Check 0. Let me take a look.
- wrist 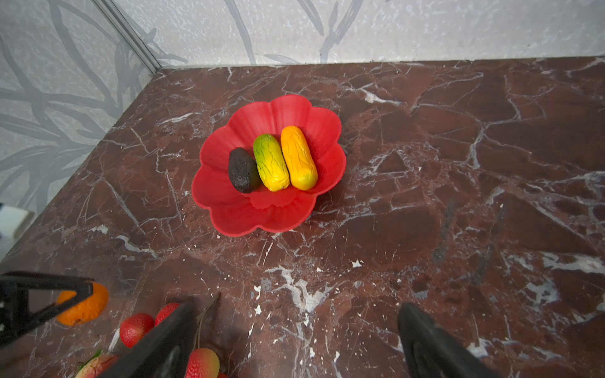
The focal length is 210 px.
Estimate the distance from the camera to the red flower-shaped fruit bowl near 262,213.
34.2 cm
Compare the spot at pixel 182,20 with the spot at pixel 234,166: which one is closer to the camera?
the spot at pixel 234,166
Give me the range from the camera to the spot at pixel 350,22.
43.8 cm
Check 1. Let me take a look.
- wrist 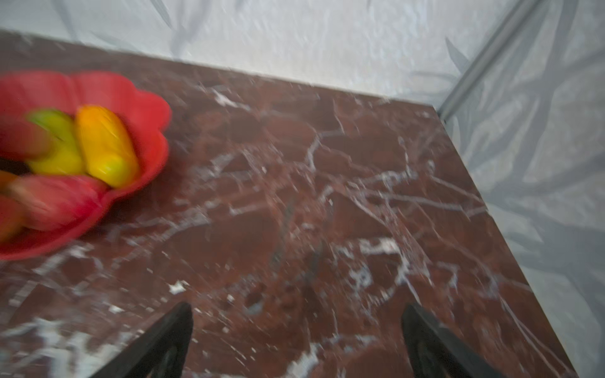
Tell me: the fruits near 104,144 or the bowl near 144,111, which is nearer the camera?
the fruits
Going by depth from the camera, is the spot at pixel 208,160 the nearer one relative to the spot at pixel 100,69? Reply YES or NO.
YES
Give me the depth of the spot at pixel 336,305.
21.7 cm
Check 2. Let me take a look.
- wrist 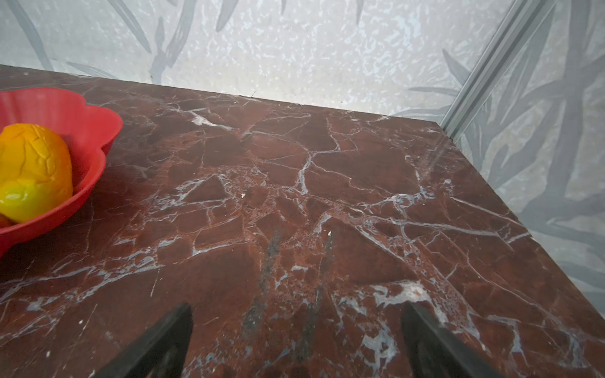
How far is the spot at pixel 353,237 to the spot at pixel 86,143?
29.7 cm
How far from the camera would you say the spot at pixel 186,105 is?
35.6 cm
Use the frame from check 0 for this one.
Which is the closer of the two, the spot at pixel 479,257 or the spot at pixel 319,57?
the spot at pixel 479,257
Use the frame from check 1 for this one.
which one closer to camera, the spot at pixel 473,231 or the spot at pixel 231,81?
the spot at pixel 473,231
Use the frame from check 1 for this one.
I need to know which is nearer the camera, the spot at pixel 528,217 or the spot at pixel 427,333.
the spot at pixel 427,333
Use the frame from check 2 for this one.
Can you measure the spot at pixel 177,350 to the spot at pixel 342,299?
12.9 cm
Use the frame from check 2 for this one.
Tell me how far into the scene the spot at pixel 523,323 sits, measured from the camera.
18.1 cm
